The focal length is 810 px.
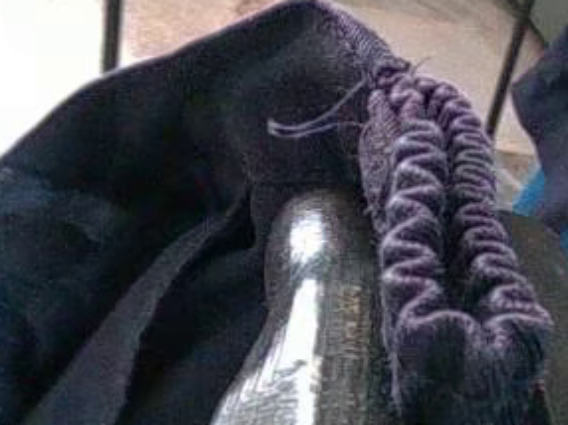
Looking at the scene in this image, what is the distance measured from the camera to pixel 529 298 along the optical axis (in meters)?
0.061

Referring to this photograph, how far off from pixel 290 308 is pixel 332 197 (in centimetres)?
1.8

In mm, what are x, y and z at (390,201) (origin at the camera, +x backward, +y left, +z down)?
(-69, -9, -1)

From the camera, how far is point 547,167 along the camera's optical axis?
2.207 feet

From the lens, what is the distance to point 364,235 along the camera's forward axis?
0.245 feet

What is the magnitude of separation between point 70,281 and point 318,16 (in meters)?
0.081

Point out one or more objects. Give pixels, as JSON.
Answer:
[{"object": "ribbed band", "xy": [441, 225]}]

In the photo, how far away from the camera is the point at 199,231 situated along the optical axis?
14.2cm

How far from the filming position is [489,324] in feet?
0.192

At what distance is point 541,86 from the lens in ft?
2.275

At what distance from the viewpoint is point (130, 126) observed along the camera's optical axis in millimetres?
135

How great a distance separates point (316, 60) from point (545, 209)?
0.594 m

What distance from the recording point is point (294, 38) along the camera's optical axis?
10.6cm

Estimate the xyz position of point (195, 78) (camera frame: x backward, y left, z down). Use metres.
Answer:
(-0.124, 0.013, -0.020)
